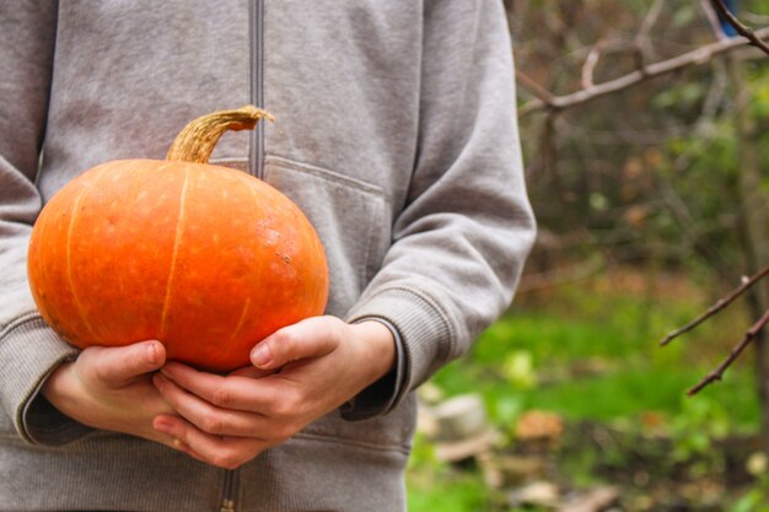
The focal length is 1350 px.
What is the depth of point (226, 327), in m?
0.837
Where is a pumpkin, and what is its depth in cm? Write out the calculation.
Location: (176, 253)
Endpoints: (28, 256), (323, 253)
Size in the image = sqrt((323 - 28)^2 + (256 - 253)^2) = 295 px
Actual size ≈ 18.5 cm
Distance from the camera = focal length * actual size / size in the image = 1350 * 18.5 / 295 = 84.7 cm
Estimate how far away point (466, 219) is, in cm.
103.6
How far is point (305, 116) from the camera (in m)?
1.008
